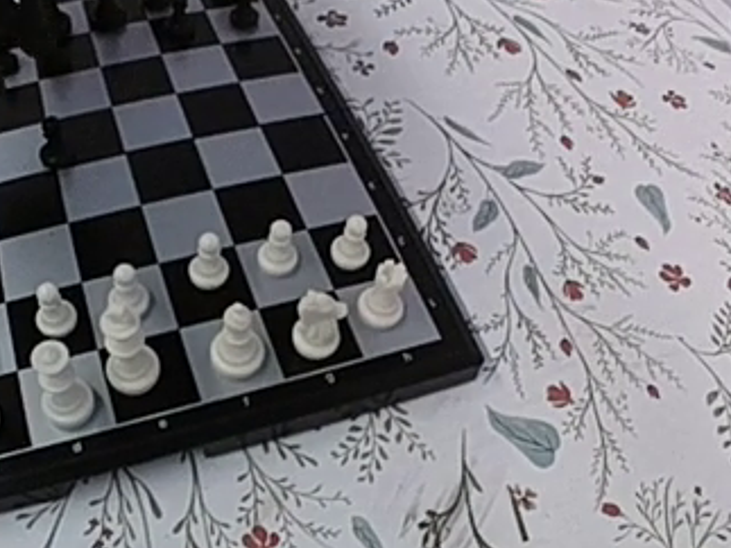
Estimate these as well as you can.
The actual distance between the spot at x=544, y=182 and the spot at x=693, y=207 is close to 9 centimeters.
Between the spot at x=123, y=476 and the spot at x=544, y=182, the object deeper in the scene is the spot at x=544, y=182.
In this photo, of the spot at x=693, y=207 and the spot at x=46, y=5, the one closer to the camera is the spot at x=46, y=5.
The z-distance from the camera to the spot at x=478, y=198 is 37 centimeters.
